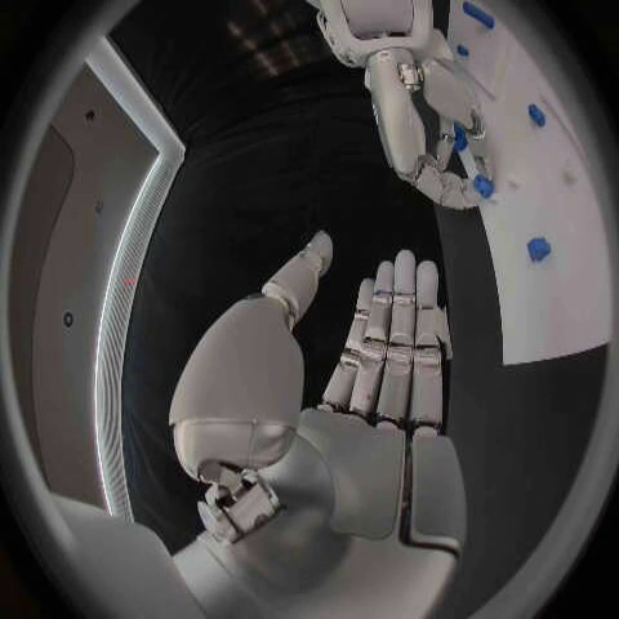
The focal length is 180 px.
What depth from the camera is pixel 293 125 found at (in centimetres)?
82.3

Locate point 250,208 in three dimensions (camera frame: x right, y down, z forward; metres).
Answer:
(-0.298, -0.391, 0.764)

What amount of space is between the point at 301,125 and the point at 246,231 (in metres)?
0.608

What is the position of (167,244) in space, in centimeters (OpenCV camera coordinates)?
(-102.0, -36.7, 95.0)

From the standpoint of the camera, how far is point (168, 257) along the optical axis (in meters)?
0.903

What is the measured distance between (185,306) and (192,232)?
383 millimetres

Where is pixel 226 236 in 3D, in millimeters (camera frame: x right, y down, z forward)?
(-417, -283, 764)

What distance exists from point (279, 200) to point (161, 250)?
37.91 inches

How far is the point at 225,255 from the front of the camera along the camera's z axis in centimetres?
73.4

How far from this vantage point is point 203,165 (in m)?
1.060

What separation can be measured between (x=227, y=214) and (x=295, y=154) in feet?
1.407

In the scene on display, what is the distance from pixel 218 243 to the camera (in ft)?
2.532

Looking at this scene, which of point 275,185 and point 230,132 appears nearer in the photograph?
point 275,185

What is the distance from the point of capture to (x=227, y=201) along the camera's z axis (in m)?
0.837

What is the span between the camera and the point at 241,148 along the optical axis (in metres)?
0.942

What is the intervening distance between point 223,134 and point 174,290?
44.60 inches

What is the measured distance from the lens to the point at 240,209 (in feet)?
2.583

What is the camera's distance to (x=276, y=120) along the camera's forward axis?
0.899 meters

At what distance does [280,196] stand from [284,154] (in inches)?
10.42
